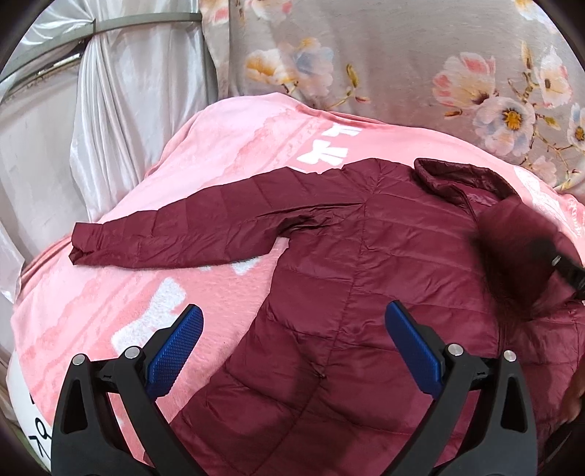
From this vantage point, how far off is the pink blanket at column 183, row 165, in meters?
0.472 m
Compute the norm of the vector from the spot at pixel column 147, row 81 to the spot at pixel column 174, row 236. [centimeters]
46.0 cm
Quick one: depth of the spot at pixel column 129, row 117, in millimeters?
381 mm
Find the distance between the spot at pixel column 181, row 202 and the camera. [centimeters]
34.9 cm
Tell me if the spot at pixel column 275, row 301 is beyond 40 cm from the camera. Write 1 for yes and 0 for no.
0
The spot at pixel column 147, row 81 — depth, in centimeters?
38.1 cm
